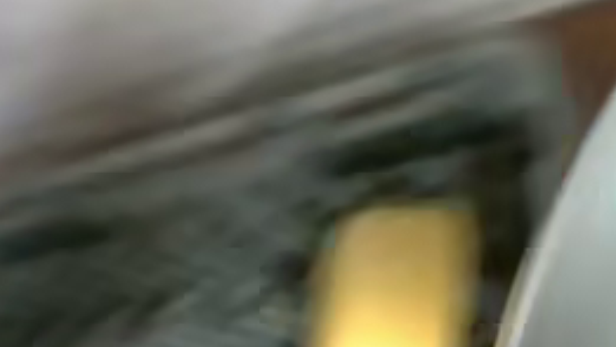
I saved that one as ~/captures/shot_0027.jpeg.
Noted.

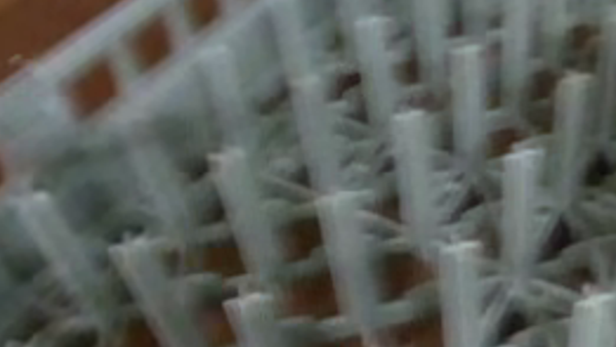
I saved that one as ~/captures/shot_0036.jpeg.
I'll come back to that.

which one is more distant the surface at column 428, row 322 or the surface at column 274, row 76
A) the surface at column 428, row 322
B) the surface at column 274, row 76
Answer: B
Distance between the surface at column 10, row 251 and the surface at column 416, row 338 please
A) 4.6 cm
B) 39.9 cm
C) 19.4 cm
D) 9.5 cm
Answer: C
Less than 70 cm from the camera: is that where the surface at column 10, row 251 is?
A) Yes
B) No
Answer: A
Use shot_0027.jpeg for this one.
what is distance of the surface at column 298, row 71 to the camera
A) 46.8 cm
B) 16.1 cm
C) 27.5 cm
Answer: A
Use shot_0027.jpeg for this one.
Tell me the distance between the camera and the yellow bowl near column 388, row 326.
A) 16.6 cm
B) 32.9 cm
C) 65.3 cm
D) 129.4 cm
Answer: B
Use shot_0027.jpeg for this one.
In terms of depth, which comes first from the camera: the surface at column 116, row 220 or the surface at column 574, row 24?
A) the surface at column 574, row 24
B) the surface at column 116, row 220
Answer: A
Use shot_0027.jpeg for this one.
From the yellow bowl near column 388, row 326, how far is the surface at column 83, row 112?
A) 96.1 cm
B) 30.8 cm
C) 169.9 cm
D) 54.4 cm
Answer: B
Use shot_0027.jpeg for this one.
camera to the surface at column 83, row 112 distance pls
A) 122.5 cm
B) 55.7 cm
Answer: B
